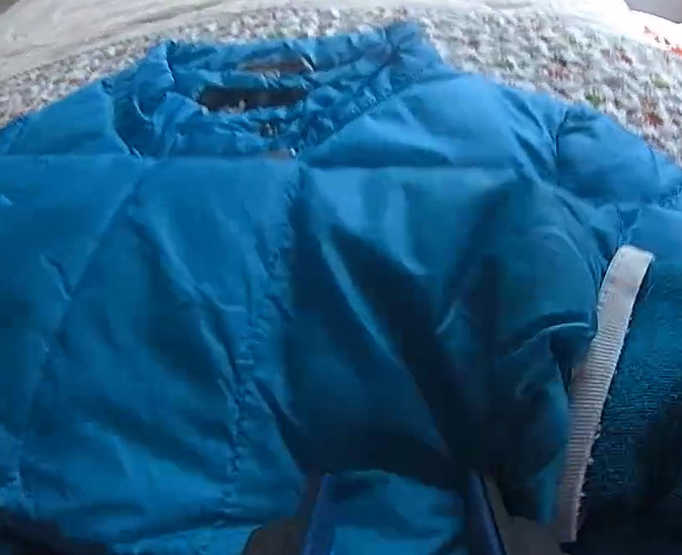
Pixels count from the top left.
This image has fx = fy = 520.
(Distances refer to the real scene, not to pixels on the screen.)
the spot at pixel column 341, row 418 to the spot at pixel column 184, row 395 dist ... 4.3 centimeters
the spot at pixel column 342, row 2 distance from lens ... 37.7 centimeters
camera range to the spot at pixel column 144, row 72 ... 28.4 centimeters
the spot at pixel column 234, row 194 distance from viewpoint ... 16.7 centimeters
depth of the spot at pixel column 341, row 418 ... 12.3 centimeters
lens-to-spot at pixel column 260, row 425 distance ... 12.6 centimeters
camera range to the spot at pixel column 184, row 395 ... 13.1 centimeters
